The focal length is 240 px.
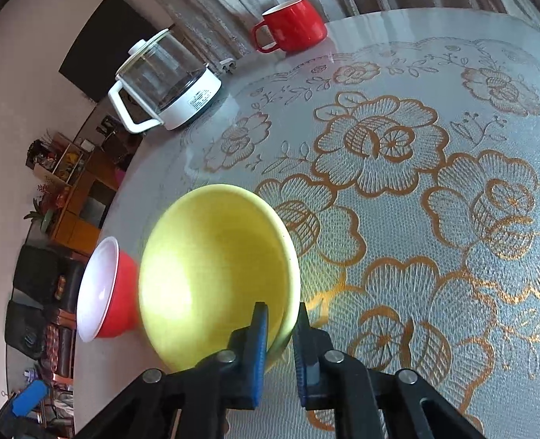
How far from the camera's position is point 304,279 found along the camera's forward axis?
147mm

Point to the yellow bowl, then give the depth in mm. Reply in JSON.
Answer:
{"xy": [214, 273], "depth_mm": 164}

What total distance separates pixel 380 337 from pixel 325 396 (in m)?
0.065

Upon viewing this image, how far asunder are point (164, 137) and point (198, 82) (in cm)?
13.8

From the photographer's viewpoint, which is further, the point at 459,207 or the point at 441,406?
the point at 459,207

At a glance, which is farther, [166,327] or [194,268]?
[194,268]

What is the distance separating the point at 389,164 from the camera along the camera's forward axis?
0.155 m

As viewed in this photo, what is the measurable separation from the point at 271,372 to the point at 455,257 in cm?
12.9

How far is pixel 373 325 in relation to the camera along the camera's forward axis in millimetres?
112

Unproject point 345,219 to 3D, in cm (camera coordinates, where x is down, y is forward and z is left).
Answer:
(-0.1, 15.3, -4.9)

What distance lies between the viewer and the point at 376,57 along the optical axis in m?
0.229

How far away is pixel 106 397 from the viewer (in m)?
0.191

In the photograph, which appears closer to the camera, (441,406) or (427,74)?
(441,406)

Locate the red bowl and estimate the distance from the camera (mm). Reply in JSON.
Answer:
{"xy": [104, 291], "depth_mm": 236}

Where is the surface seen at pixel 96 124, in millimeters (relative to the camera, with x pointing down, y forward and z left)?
(-1041, 1897, 1795)

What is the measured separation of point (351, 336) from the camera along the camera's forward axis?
0.115 meters

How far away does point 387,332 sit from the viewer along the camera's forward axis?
106 mm

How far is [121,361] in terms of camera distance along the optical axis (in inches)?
7.94

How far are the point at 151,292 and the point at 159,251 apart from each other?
3.0cm
